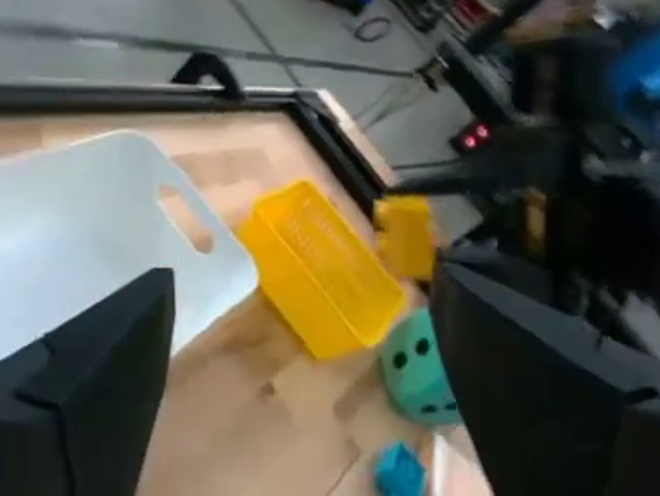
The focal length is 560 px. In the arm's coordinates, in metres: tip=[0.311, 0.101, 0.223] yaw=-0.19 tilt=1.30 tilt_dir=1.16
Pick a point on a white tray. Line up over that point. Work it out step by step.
White tray: pixel (25, 263)
Spot straight below the gripper: below the image
Error right in the image ≈ -0.013 m
Error up in the image ≈ 0.172 m
Image right, in the arm's axes = (cos(yaw), sin(yaw)) = (cos(-0.19), sin(-0.19)) = (0.982, -0.189)
Image up, in the arm's axes = (-sin(yaw), cos(yaw)) = (0.189, 0.982)
Move = error right × image right + error up × image up = -0.013 × (0.982, -0.189) + 0.172 × (0.189, 0.982) = (0.020, 0.171) m
New position = tip + move = (0.311, 0.101) + (0.020, 0.171) = (0.331, 0.272) m
Length of the move = √(0.020² + 0.171²) = 0.172 m
Lined up already (within 0.02 m)? 0.172 ≥ 0.02, so no
